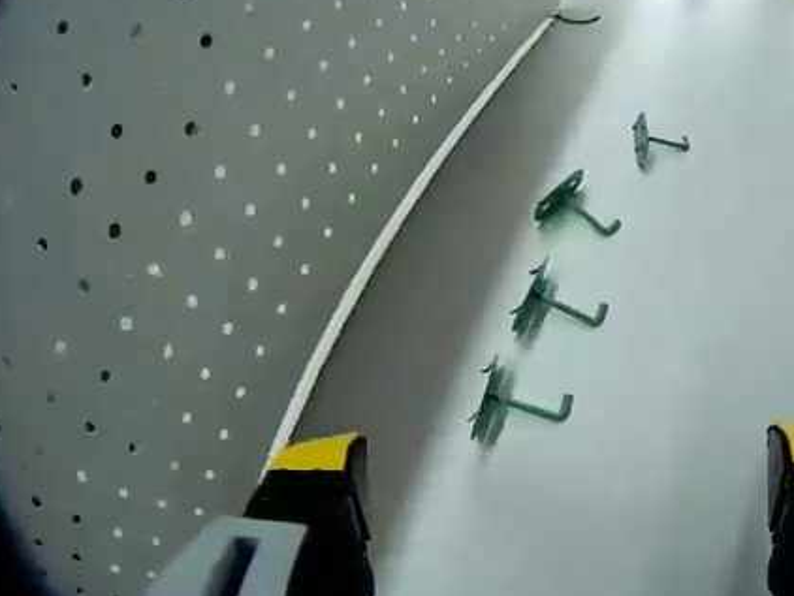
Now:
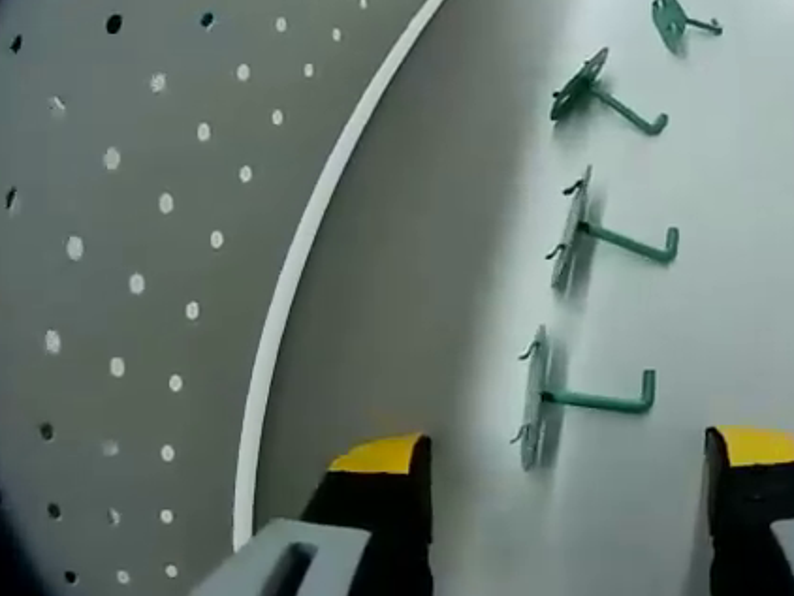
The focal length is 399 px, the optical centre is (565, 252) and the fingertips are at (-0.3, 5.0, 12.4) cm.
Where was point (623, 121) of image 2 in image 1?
[587, 224]
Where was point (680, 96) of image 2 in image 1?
[637, 206]
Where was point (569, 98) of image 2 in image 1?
[550, 206]
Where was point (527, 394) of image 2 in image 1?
[483, 395]
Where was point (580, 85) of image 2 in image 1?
[559, 197]
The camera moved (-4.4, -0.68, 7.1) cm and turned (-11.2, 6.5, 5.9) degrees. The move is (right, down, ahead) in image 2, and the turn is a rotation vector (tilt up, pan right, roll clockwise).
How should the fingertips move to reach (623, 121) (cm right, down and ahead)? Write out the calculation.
In image 1: (587, 224)
Lens distortion: small
Without the rotation = (587, 224) rotated by (11.2, -6.5, -5.9) degrees = (534, 144)
Parallax in x = 534 - 623 = -89 px
Pixels from centre = 534 - 565 = -31 px
Depth = (focal length · move right - pixels from centre · move ahead) / parallax = (399 · (-4.4) - (-31) · 7.1) / (-89) = (-1755.6 - (-220.1)) / (-89) = -1535.5 / (-89) = 17.3 cm
Right of the camera ≈ 2.7 cm
Down from the camera ≈ -6.0 cm
From the fingertips = (right, down, depth) - fingertips = (2.7, -6.0, 17.3) - (-0.3, 5.0, 12.4) = (3.0, -11.0, 4.9) cm
Is that point where the fingertips would close? no
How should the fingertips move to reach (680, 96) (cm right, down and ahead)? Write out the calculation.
In image 1: (637, 206)
Lens distortion: too large to triangulate
Estimated depth ≈ 18.0 cm
Right of the camera ≈ 5.7 cm
Down from the camera ≈ -7.7 cm
From the fingertips = (right, down, depth) - fingertips = (5.7, -7.7, 18.0) - (-0.3, 5.0, 12.4) = (6.0, -12.7, 5.6) cm
Is that point where the fingertips would close? no
